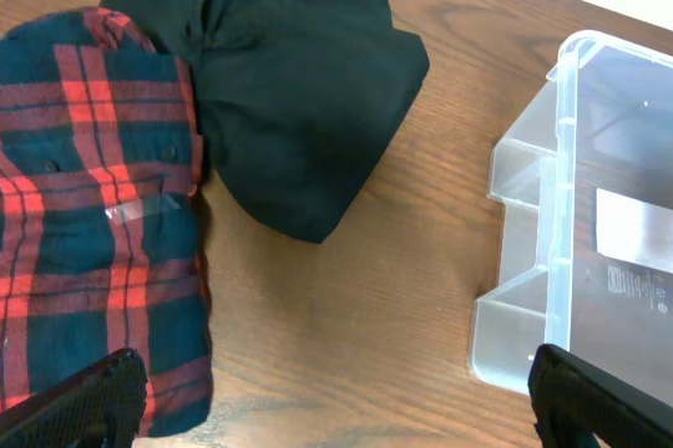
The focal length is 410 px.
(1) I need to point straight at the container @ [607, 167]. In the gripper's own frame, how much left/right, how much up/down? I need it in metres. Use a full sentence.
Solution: To line the gripper up with the container @ [607, 167] in its own frame, it should move 0.288 metres right and 0.057 metres down.
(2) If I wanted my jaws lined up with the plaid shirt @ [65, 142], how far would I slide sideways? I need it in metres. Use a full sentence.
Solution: Laterally, the plaid shirt @ [65, 142] lies away from the gripper tips by 0.175 metres left.
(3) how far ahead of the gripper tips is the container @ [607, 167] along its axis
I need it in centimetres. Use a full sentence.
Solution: For the fingertips to be even with the container @ [607, 167], the arm must advance 33.0 centimetres.
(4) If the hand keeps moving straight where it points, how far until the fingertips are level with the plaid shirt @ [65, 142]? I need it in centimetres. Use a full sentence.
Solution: Counting only the direction the gripper points, the plaid shirt @ [65, 142] is ahead of the jaw tips by 19.3 centimetres.
